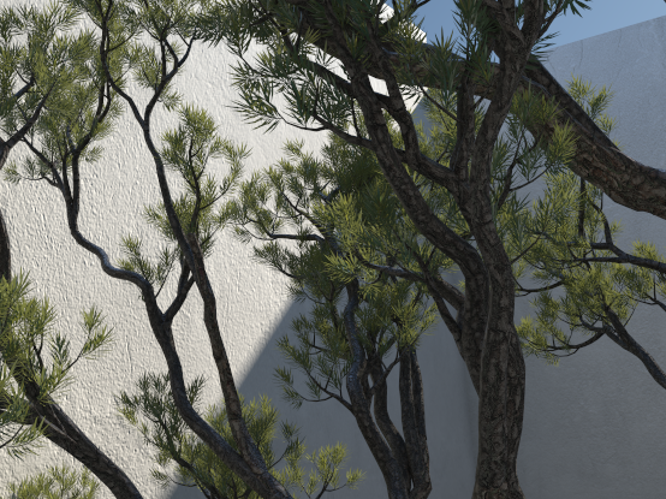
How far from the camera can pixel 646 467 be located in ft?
14.0

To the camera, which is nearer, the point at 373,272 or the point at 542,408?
the point at 373,272

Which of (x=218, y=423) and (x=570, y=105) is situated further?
(x=218, y=423)

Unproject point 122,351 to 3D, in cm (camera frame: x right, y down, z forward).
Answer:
(-55, 26, 271)

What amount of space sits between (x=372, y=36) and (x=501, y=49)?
0.47 ft

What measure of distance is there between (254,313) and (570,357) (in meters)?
1.72

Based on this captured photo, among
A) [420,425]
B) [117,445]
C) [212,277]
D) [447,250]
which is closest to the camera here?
[447,250]

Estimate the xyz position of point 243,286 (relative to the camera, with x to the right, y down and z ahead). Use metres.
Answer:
(-0.28, 0.12, 3.27)

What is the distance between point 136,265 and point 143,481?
2.92 feet

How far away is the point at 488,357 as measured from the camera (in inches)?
40.6

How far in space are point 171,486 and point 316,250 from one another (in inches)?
41.1

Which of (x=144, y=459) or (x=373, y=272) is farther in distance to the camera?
(x=144, y=459)

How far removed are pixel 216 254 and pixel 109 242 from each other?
0.49m

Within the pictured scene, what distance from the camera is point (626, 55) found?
4548mm

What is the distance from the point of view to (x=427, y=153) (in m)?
2.28

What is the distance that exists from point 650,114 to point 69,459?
117 inches

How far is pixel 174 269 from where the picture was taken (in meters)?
2.98

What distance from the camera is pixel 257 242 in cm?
340

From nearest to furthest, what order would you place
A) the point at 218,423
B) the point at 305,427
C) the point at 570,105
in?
the point at 570,105
the point at 218,423
the point at 305,427

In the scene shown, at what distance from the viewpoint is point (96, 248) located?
6.67ft

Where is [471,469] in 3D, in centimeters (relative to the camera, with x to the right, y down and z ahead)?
(60, 95, 457)

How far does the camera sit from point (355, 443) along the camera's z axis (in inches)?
146

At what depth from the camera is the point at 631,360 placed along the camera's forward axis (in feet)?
14.3
